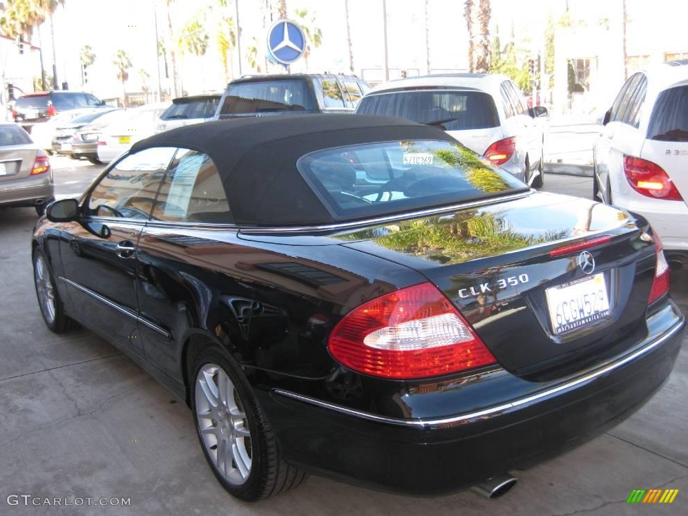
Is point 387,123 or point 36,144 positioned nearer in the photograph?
point 387,123

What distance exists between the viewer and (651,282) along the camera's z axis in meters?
3.10

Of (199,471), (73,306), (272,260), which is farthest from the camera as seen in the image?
(73,306)

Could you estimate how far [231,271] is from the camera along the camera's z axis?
9.87ft

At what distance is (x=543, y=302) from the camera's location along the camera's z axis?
2620 millimetres

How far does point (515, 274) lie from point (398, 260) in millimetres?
403

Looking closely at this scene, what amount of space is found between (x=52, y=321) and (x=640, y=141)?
4528 millimetres

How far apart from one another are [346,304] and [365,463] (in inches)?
21.1

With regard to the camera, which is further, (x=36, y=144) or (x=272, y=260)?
(x=36, y=144)

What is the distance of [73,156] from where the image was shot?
2067 cm

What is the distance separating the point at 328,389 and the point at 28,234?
28.0ft

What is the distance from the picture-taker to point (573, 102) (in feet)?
162

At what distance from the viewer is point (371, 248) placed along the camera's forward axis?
2.74 m

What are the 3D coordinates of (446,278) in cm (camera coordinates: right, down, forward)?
(34, 7, 247)

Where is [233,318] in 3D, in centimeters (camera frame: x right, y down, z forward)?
(-43, 24, 292)

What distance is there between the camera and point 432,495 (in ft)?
8.07

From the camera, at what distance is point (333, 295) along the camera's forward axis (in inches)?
100

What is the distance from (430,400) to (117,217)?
98.3 inches

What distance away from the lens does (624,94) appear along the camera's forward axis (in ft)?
24.6

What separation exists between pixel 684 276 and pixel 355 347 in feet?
16.0

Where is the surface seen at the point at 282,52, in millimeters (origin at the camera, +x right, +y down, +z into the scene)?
(-944, -3132, 11383)

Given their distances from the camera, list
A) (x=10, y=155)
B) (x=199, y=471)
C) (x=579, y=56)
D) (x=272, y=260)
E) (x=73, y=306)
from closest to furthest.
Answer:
1. (x=272, y=260)
2. (x=199, y=471)
3. (x=73, y=306)
4. (x=10, y=155)
5. (x=579, y=56)

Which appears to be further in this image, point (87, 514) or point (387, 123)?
point (387, 123)
